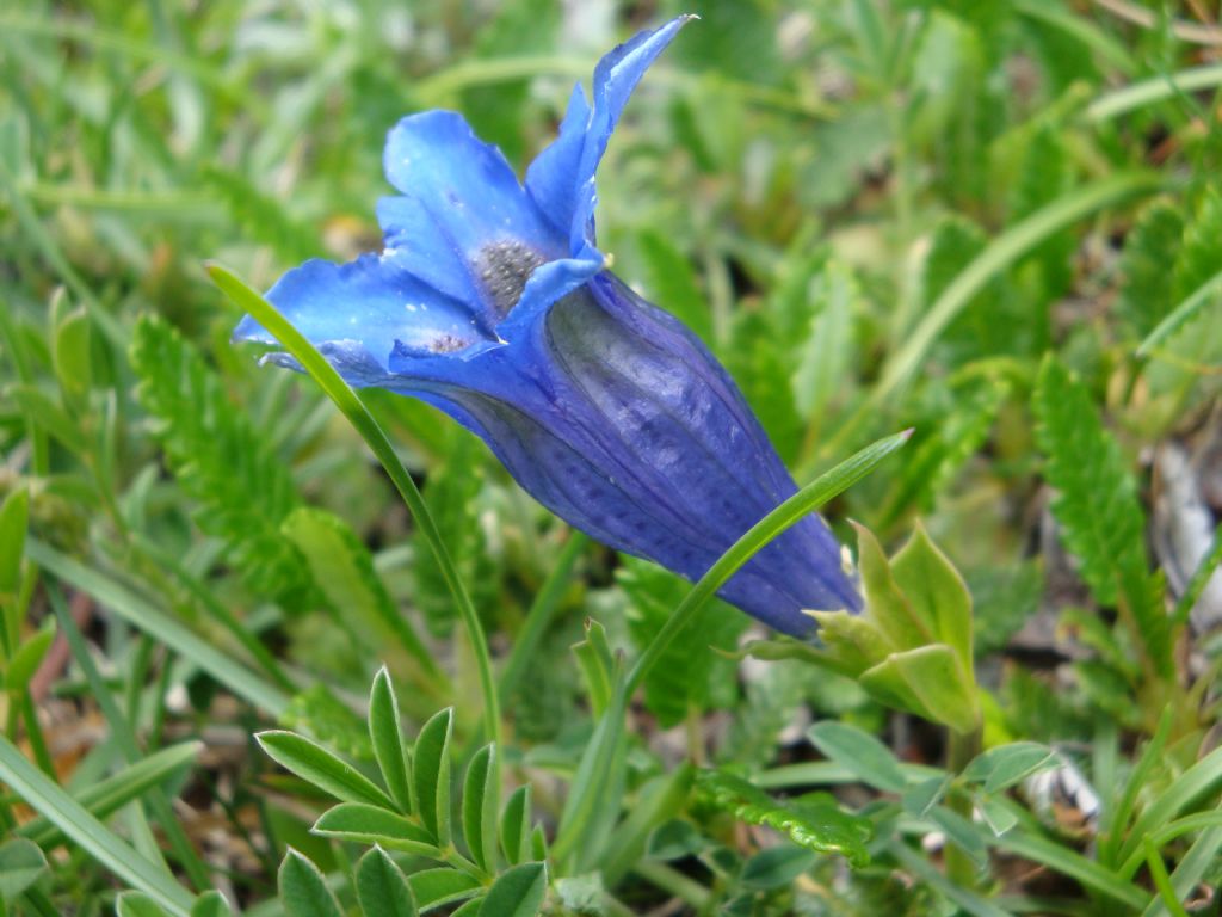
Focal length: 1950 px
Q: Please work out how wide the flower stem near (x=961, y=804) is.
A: About 0.2 cm across.
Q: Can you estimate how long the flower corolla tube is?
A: Estimated 4.9 cm.
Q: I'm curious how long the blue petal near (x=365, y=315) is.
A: 1.8 cm, roughly.
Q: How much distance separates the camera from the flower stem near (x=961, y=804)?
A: Depth: 15.8 cm.
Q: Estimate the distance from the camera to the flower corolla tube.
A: Looks like 14.3 cm.
